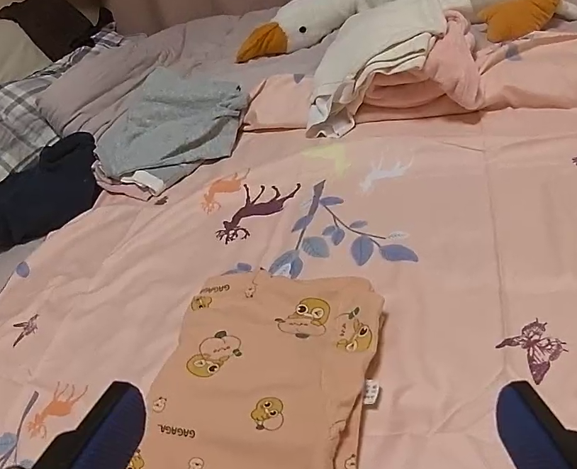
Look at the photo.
Determine whether the point at (59, 274) is positioned farther from the camera than the point at (495, 186). Answer yes or no.
Yes.
Let me know whether the point at (341, 235) is farther from the camera than 70cm. Answer yes or no.
No.
How far from the camera would you say the point at (372, 54) is in centimetres? Digits only.
58.6
Now find how far the point at (497, 111) is from the point at (59, 274). (in centimetres) Digits only.
70.1
Which one is closer up, the point at (519, 191) or the point at (497, 111)?
point at (519, 191)
